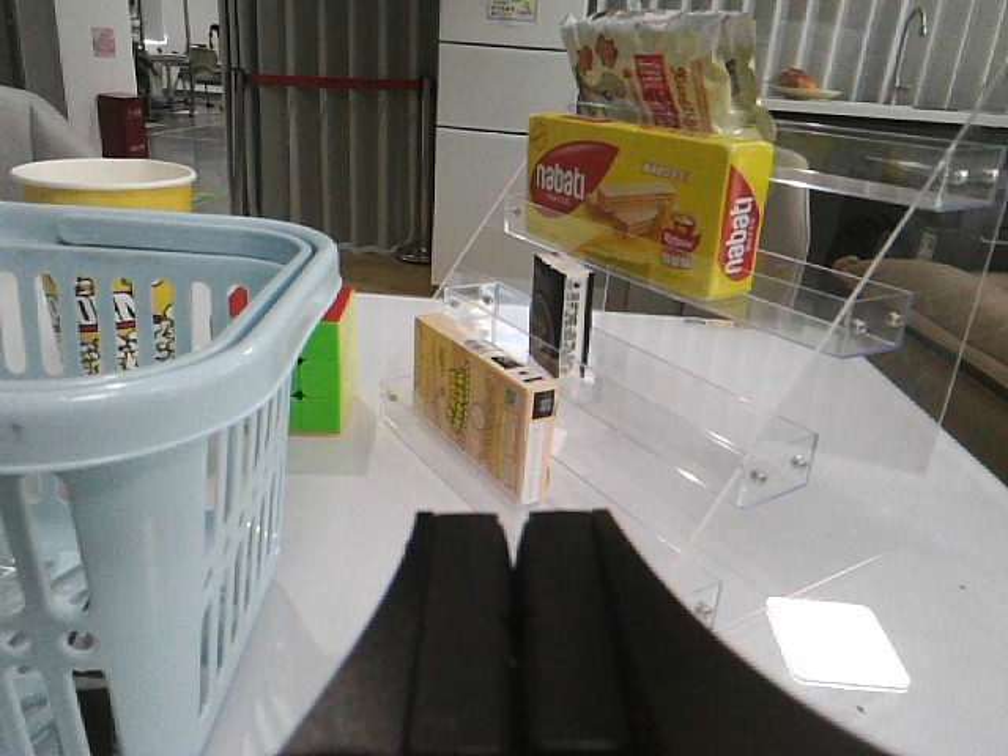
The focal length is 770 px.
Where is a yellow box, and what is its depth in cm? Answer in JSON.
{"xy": [655, 203], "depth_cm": 48.3}
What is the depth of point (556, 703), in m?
0.077
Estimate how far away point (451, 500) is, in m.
0.514
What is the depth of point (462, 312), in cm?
60.7
